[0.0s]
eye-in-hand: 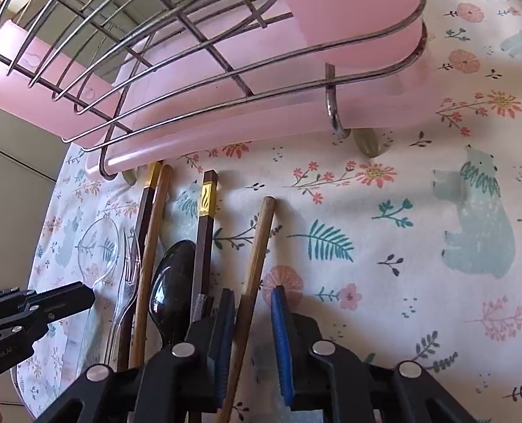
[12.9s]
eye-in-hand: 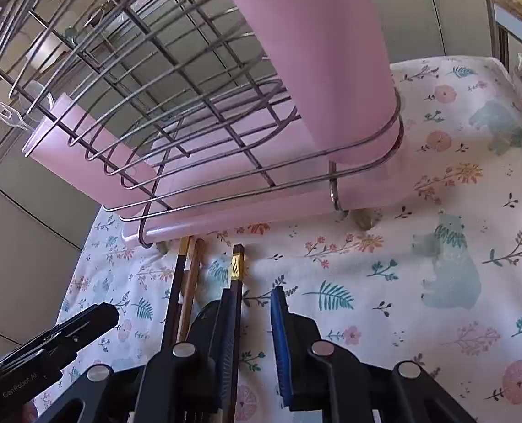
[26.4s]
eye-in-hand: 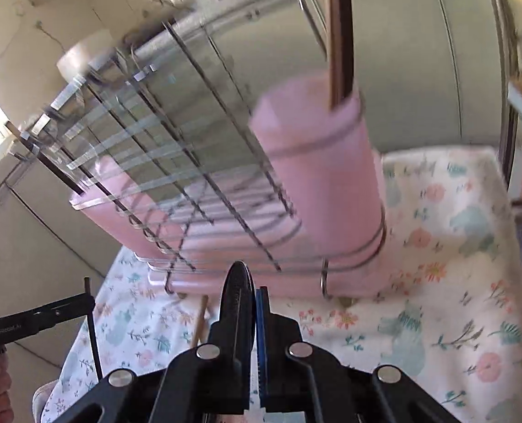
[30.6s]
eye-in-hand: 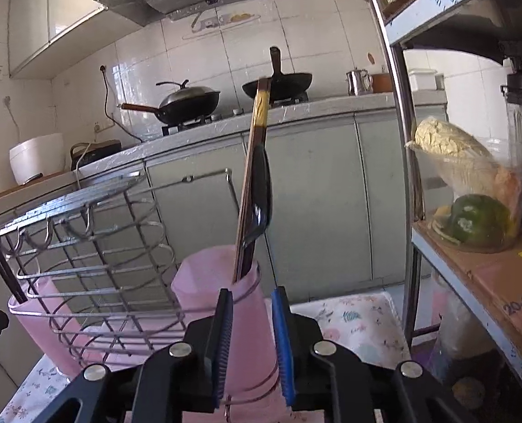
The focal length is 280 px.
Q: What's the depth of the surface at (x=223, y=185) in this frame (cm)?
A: 101.3 cm
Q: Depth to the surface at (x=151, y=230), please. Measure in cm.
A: 109.5 cm
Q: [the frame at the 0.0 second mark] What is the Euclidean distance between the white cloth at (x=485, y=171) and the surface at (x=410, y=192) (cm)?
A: 4.2 cm
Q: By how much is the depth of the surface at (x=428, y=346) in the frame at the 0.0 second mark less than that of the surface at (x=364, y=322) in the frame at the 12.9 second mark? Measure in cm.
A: 5.5 cm
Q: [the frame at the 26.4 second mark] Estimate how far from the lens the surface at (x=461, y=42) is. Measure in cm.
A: 60.4 cm
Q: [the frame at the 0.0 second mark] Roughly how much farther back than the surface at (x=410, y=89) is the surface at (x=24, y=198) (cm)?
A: 49.3 cm
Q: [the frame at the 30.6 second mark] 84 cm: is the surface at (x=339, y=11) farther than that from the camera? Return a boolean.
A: true
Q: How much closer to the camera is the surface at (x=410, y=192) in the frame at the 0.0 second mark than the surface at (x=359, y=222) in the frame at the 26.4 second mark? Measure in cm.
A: 4.6 cm
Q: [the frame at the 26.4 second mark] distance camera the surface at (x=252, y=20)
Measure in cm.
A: 78.4 cm
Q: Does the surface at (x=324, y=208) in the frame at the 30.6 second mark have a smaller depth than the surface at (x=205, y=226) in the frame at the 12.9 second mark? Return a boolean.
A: false
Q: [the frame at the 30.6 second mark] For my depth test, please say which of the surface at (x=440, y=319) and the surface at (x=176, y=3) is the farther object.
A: the surface at (x=176, y=3)
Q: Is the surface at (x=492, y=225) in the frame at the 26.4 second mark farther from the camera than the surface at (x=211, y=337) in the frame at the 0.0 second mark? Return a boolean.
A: true
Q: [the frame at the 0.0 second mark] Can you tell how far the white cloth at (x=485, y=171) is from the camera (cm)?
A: 10.2 cm
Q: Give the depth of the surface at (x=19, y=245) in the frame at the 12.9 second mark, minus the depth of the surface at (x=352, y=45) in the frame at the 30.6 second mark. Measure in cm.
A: -71.5 cm
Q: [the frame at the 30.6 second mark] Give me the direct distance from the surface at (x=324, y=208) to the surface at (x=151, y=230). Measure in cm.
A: 68.8 cm
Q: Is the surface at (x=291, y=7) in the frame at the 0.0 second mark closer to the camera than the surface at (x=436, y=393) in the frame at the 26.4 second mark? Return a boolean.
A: true
